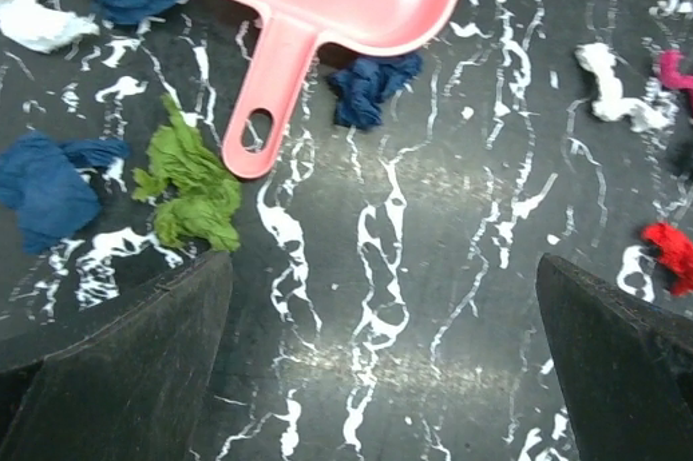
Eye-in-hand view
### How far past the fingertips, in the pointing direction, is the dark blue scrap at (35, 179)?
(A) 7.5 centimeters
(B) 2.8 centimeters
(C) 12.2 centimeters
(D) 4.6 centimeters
A

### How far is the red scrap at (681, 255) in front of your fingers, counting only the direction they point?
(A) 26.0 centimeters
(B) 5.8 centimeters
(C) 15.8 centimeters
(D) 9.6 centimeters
D

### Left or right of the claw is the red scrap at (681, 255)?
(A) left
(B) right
B

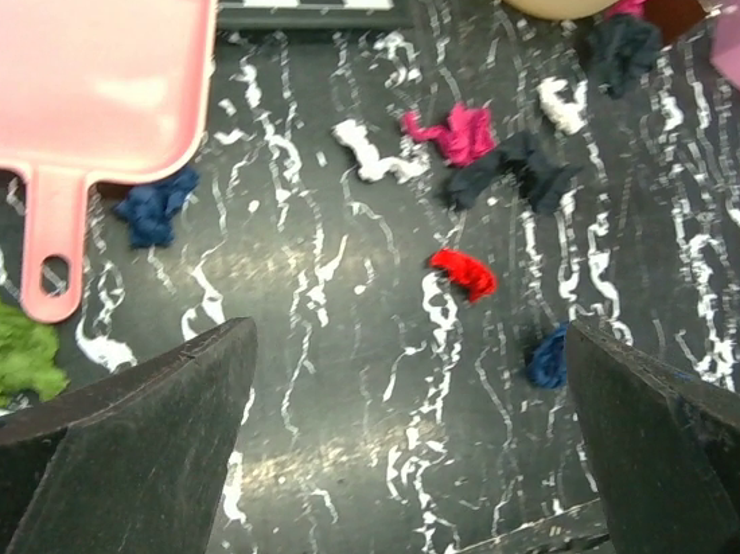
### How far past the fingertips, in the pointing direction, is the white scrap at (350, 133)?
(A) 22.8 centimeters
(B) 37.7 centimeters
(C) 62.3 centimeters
A

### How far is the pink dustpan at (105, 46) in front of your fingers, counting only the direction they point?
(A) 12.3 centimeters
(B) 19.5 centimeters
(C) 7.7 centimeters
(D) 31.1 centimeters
B

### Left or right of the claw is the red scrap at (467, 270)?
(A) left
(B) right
B

